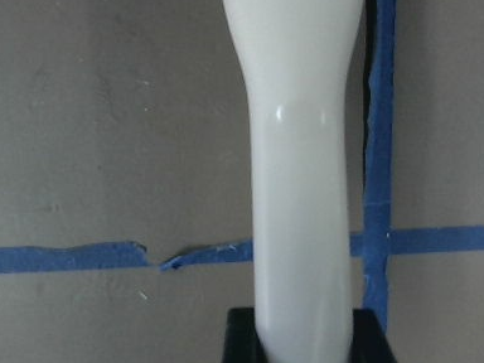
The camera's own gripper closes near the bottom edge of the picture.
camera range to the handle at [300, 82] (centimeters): 13.7
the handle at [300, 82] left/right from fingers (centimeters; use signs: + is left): 0.2
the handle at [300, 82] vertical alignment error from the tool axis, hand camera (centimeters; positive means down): -7.3
